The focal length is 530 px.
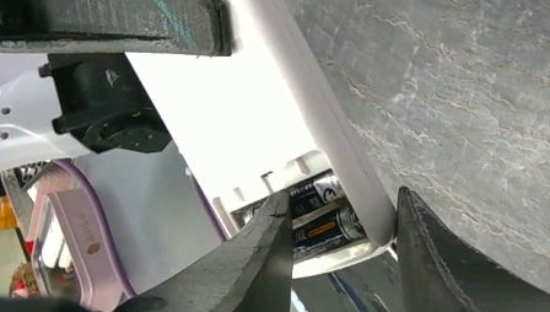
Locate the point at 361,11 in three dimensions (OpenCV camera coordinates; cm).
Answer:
(6.3, -10.4, 37.5)

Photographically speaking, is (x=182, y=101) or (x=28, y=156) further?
(x=28, y=156)

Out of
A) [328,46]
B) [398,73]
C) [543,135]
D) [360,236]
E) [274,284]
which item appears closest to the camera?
[274,284]

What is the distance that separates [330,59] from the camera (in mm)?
405

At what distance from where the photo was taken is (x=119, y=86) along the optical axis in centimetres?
41.7

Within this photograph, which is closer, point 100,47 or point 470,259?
point 470,259

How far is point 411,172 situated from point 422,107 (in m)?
0.05

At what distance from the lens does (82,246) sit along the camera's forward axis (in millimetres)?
780

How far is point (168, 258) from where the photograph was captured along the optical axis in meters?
0.67

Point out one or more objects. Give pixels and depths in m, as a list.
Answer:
- remote (251, 3): 0.132 m

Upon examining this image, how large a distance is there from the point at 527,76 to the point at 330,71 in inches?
6.34

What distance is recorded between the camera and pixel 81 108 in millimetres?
413

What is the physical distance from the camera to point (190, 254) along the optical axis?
623 millimetres

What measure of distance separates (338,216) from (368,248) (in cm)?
1.2

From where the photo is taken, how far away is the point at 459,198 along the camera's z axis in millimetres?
326

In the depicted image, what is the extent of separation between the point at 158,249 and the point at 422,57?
1.516ft

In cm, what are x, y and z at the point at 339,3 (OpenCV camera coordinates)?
(4.9, -11.5, 39.2)

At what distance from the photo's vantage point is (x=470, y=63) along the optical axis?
30.8cm
